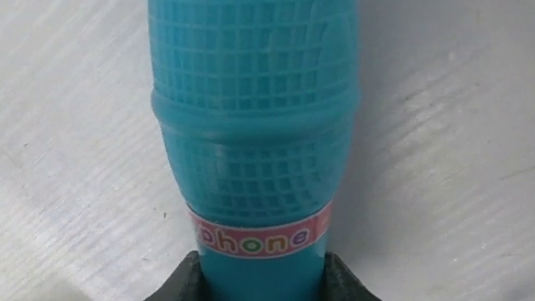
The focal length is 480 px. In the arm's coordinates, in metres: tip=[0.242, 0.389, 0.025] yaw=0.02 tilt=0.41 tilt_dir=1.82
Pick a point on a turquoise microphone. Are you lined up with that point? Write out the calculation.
Turquoise microphone: at (253, 26)
Spot straight below the gripper: (268, 260)
Offset right in the picture ≈ 0.001 m
Offset up in the picture ≈ 0.074 m
Picture right, in the arm's axes = (cos(yaw), sin(yaw)) = (cos(0.02), sin(0.02)) = (1.000, 0.020)
Picture up, in the arm's axes = (-sin(yaw), cos(yaw)) = (-0.020, 1.000)
Move = offset right · picture right + offset up · picture up = 0.001 · (1.000, 0.020) + 0.074 · (-0.020, 1.000) = (0.000, 0.074) m
Goal = tip + move = (0.242, 0.389) + (0.000, 0.074) = (0.242, 0.463) m
Distance to move = √(0.000² + 0.074²) = 0.074 m
Lined up (within 0.02 m)? 0.074 ≥ 0.02, so no
